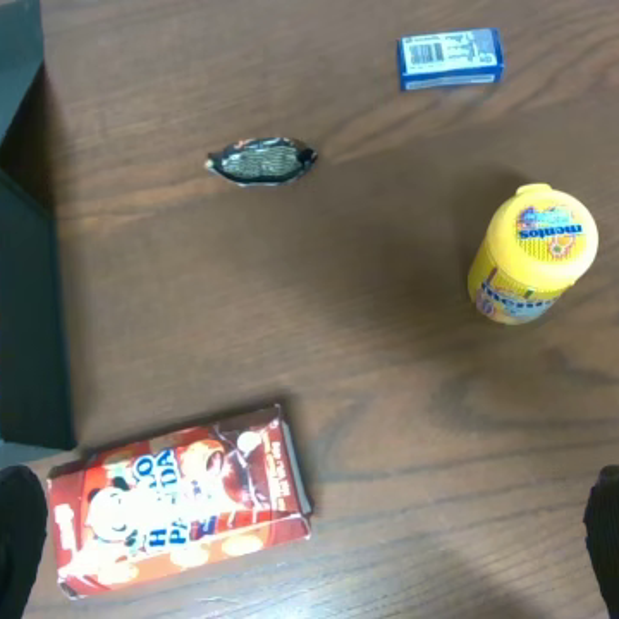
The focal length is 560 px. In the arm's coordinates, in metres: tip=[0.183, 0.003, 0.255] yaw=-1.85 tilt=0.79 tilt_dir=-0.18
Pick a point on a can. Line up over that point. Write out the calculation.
Can: at (537, 251)
Going straight down, the gripper lands at: (356, 514)
Offset right in the image ≈ 0.100 m
Offset up in the image ≈ 0.130 m
Image right, in the arm's axes = (cos(yaw), sin(yaw)) = (cos(-1.85), sin(-1.85)) = (-0.276, -0.961)
Image up, in the arm's axes = (-sin(yaw), cos(yaw)) = (0.961, -0.276)
Move = offset right × image right + offset up × image up = 0.100 × (-0.276, -0.961) + 0.130 × (0.961, -0.276) = (0.097, -0.132) m
Goal = tip + move = (0.183, 0.003) + (0.097, -0.132) = (0.280, -0.129) m
Distance to move = √(0.097² + (-0.132)²) = 0.164 m
Lined up to begin with (within 0.02 m)? 0.164 ≥ 0.02, so no
